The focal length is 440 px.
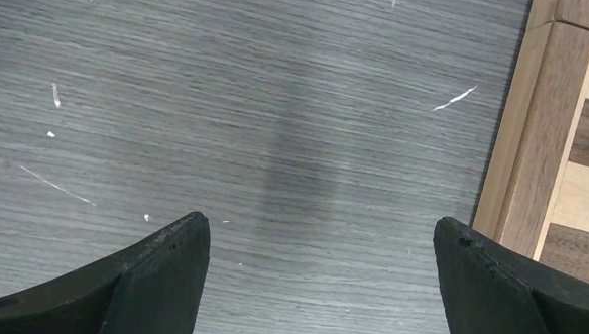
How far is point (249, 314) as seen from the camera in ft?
0.702

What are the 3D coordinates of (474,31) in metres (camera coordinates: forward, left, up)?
(0.210, -0.089, 0.067)

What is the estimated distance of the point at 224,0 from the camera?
8.02 inches

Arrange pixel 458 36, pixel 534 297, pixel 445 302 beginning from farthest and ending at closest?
pixel 458 36 → pixel 445 302 → pixel 534 297

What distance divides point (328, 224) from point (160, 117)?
0.093 meters

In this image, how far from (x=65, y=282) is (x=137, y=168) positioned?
0.121m

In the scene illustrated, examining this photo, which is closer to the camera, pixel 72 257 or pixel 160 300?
pixel 160 300

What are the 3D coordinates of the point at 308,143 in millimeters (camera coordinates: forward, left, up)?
(210, -7, 11)

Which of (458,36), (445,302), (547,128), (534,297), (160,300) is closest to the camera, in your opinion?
(534,297)

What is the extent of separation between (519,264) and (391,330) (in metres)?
0.140

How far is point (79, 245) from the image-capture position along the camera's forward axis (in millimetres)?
208

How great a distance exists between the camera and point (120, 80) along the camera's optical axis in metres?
0.204

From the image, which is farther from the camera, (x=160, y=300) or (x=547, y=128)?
(x=547, y=128)

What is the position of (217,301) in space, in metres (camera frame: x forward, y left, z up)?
(0.213, 0.037, -0.065)

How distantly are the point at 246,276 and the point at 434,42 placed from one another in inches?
5.76

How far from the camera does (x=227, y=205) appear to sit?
210 mm

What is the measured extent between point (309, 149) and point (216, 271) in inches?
2.90

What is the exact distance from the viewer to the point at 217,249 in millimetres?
211

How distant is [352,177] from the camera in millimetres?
212

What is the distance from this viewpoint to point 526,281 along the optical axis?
83 mm

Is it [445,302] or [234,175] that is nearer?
[445,302]

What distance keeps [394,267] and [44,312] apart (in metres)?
0.174

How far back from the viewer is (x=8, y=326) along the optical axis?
0.059m
